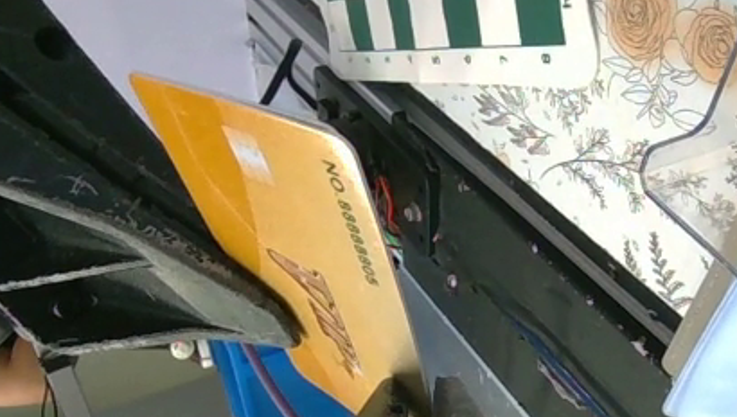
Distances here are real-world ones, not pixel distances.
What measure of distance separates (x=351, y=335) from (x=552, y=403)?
0.334m

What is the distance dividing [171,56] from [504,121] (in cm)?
49.8

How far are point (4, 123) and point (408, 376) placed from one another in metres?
0.100

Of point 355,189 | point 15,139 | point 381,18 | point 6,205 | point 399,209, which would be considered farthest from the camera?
point 399,209

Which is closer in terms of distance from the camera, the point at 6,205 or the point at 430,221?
the point at 6,205

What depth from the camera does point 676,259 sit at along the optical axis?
0.318 meters

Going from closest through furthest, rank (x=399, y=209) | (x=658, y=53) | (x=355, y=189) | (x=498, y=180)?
(x=355, y=189) < (x=658, y=53) < (x=498, y=180) < (x=399, y=209)

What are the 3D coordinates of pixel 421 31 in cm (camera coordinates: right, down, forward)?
(3.3, -10.5, 47.6)

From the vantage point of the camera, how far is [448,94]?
0.469 metres

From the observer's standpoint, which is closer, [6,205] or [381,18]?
[6,205]

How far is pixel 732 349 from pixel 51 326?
0.689 ft

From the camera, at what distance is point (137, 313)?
19.6 cm

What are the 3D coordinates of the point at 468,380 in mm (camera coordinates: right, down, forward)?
(73, 125, 552)

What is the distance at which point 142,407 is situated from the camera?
272.0 centimetres

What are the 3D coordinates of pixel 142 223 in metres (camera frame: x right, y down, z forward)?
(-0.046, 0.004, 0.165)

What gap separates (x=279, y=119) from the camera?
112 mm

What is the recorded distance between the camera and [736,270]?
0.784 ft

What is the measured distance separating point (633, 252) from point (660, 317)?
0.032 meters

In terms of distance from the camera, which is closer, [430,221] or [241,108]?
[241,108]

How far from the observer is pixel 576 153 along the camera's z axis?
36.7 cm

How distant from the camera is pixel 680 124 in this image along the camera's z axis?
0.980 feet

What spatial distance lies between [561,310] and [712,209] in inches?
5.43

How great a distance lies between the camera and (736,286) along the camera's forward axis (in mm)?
235
